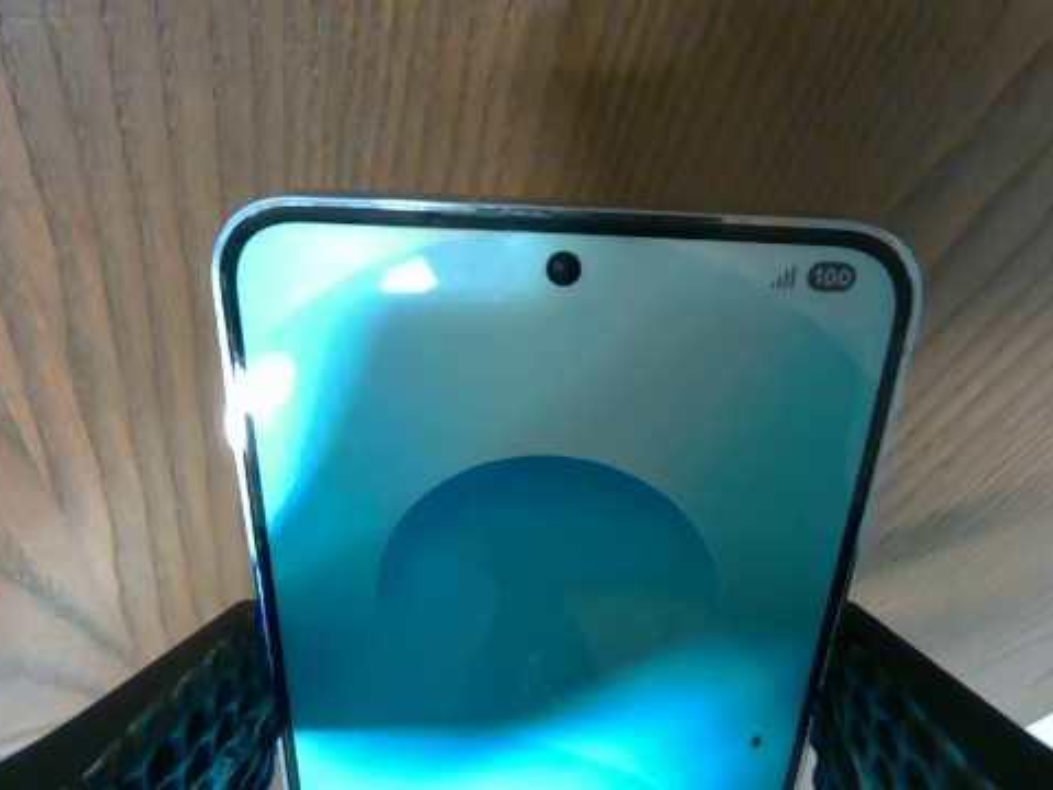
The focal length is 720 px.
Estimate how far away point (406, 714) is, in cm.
9.7
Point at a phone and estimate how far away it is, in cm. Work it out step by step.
Position in the image: (564, 396)
Opposite edges: (242, 493), (869, 493)
Span in the image = 869 - 242 = 627 px
Actual span ≈ 7.4 cm
Depth = focal length · actual span / span in the image = 720 · 7.4 / 627 = 8.5 cm
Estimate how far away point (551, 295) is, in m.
0.075
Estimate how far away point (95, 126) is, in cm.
11.3
